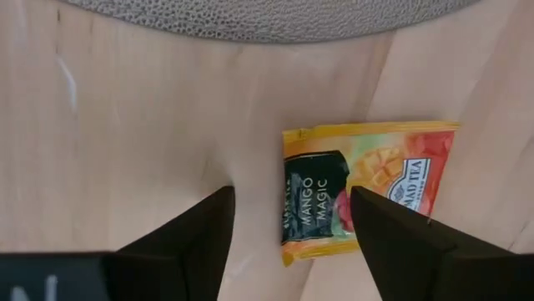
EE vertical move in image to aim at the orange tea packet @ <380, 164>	Up
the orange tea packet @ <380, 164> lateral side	Right
